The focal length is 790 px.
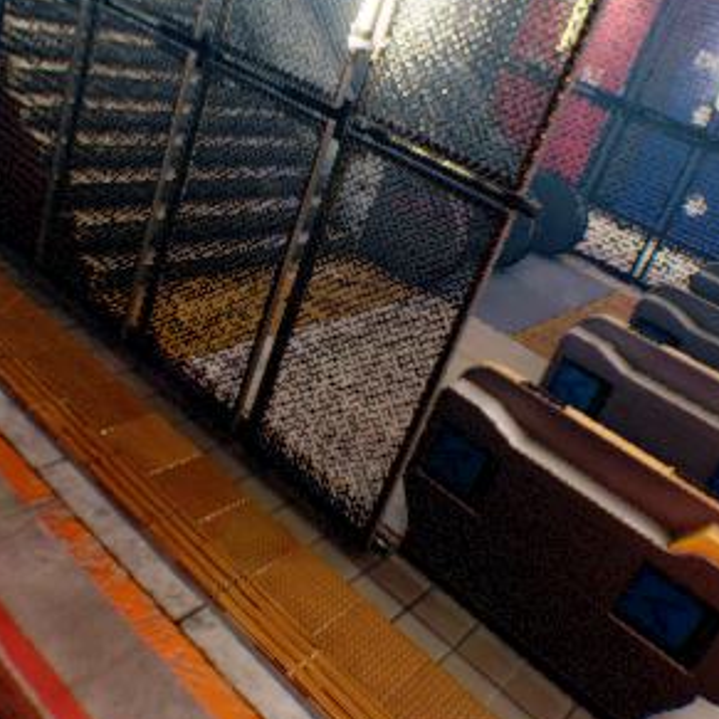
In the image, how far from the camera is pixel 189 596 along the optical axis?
4.50 metres

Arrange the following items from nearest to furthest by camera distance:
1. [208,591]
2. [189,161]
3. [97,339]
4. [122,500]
[208,591] → [122,500] → [189,161] → [97,339]

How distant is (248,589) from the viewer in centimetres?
469

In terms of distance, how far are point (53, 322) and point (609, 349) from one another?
14.8 feet

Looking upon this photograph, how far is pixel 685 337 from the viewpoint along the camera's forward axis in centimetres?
794

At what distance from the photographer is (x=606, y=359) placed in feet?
20.9

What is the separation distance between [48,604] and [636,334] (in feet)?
15.3

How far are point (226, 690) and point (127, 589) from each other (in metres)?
0.78

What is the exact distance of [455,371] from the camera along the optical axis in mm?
8028

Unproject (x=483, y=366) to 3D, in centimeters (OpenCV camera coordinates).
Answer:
(75, 2, 501)

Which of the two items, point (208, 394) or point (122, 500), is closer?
point (122, 500)

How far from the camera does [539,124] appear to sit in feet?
13.0

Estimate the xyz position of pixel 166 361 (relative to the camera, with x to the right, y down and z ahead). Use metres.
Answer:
(-1.50, 0.00, 6.02)

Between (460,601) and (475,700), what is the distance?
0.70 metres

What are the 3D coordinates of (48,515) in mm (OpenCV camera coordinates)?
(-1841, 891, 4644)

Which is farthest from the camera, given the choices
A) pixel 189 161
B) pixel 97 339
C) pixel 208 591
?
pixel 97 339

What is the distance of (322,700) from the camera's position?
4.24 m

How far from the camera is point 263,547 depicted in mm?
5029

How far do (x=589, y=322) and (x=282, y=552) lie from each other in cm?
320

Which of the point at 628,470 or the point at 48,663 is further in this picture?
the point at 628,470

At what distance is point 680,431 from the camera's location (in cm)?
618

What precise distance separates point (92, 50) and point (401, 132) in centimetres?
295
